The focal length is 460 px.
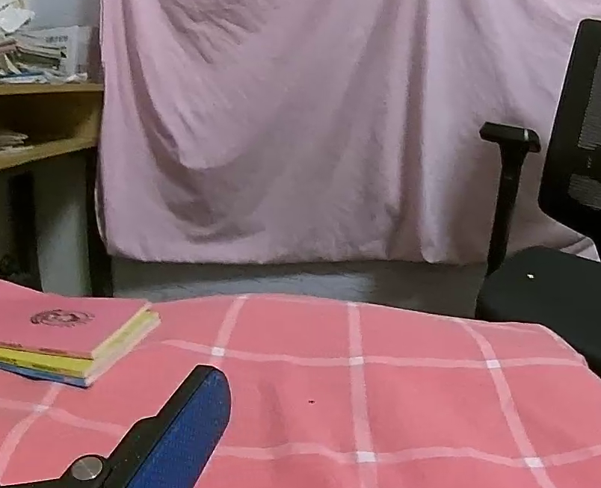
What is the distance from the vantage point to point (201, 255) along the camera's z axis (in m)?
1.158

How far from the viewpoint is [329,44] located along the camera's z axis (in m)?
0.995

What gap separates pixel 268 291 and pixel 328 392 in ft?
2.972

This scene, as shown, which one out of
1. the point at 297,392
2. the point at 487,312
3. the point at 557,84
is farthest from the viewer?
the point at 557,84

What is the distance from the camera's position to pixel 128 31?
3.286ft

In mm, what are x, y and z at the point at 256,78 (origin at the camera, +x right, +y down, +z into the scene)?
(-118, -383, 1033)

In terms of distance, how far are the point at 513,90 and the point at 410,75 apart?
0.832 ft

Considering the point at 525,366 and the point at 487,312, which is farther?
the point at 487,312

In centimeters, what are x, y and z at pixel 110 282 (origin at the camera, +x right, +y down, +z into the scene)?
(-55.7, 10.9, 124.5)

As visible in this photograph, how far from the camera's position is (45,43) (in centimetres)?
91.8

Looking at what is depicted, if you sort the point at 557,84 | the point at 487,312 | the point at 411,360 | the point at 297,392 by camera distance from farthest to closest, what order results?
the point at 557,84
the point at 487,312
the point at 411,360
the point at 297,392

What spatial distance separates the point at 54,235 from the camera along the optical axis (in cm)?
123.1

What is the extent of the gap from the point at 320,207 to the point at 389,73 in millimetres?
354

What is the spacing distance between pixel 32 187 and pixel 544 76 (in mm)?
1432

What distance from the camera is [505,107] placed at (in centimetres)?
97.0

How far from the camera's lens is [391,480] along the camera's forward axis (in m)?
0.223

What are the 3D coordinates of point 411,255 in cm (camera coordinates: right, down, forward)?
(25.9, 2.7, 105.1)

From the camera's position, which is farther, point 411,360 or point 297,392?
point 411,360

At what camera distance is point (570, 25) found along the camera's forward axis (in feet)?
2.950

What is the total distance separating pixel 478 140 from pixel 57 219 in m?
1.169

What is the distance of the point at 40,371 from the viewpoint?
11.16 inches

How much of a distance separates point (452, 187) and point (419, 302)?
1.049 ft

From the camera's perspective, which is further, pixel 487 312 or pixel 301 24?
pixel 301 24
